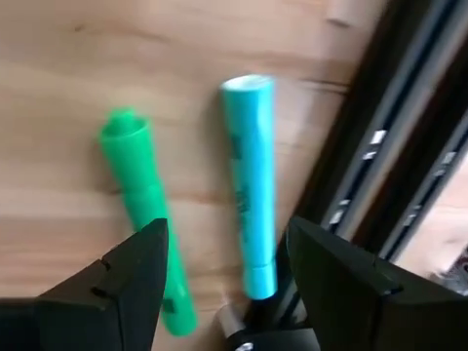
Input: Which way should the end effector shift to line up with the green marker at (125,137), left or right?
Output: left
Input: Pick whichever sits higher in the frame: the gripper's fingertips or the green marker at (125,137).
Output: the green marker at (125,137)
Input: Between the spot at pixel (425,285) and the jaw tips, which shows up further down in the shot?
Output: the spot at pixel (425,285)
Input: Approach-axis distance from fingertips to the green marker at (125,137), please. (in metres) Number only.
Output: 0.010
